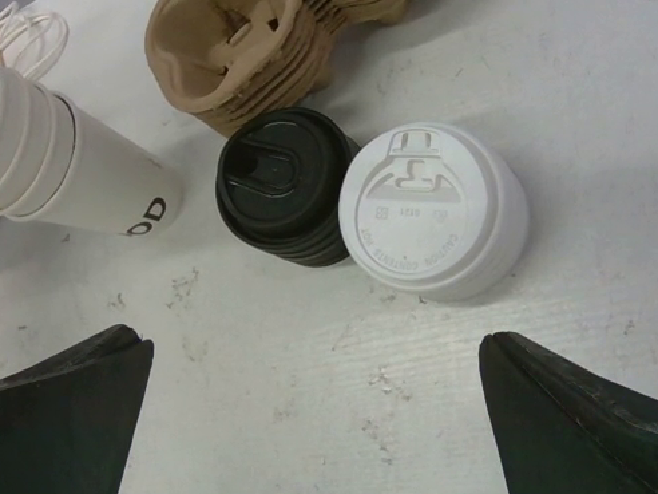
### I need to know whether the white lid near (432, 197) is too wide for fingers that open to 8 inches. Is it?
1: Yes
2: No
2

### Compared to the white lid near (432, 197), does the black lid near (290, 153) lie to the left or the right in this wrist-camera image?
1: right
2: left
2

